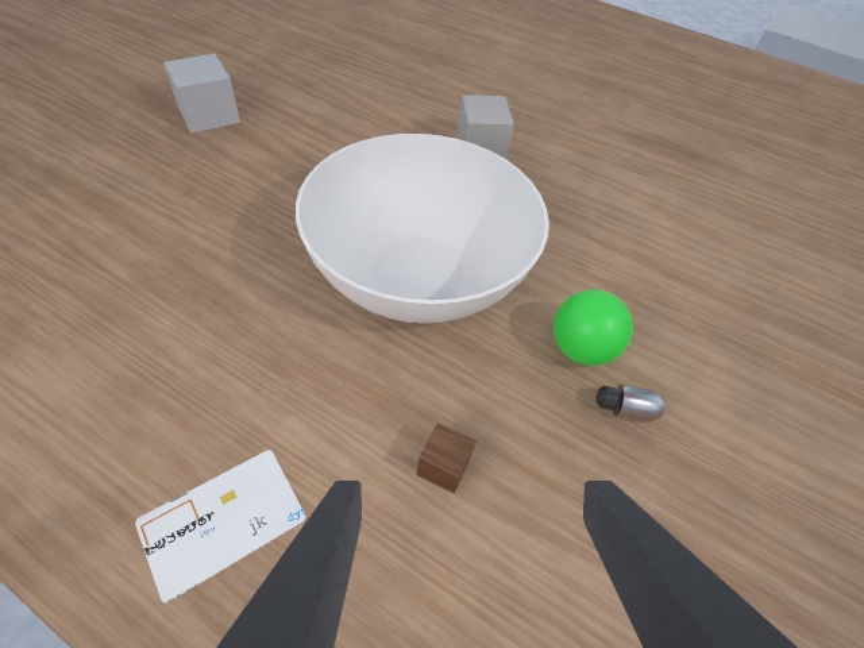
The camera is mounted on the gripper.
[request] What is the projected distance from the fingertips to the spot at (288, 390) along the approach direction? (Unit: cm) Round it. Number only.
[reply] 24
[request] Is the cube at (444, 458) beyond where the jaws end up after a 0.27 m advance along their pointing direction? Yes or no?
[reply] No.
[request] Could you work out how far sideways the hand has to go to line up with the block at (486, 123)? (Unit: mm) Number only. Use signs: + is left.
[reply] -41
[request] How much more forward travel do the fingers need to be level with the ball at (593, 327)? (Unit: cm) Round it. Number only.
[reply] 24
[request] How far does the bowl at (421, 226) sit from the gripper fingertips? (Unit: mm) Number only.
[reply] 374
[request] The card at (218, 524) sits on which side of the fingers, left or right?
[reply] left
